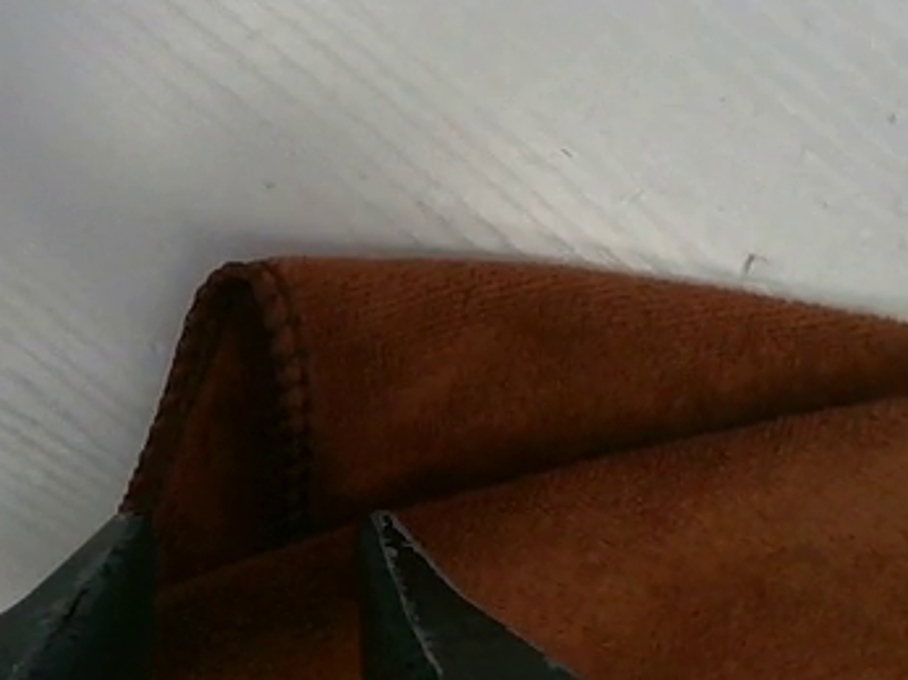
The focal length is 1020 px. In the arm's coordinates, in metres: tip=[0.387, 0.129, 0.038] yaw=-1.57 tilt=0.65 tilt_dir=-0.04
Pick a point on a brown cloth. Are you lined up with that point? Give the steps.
Brown cloth: pixel (770, 516)
Where the gripper would land, going straight down: (256, 490)
Offset right in the picture ≈ 0.084 m
Offset up in the picture ≈ -0.004 m
Picture right, in the arm's axes = (cos(yaw), sin(yaw)) = (cos(-1.57), sin(-1.57)) = (0.001, -1.000)
Picture up, in the arm's axes = (-sin(yaw), cos(yaw)) = (1.000, 0.001)
Move = offset right × picture right + offset up × picture up = 0.084 × (0.001, -1.000) + (-0.004) × (1.000, 0.001) = (-0.004, -0.084) m
Target = tip + move = (0.387, 0.129) + (-0.004, -0.084) = (0.383, 0.045) m
Length of the move = √((-0.004)² + (-0.084)²) = 0.084 m
Lined up (within 0.02 m)? 0.084 ≥ 0.02, so no
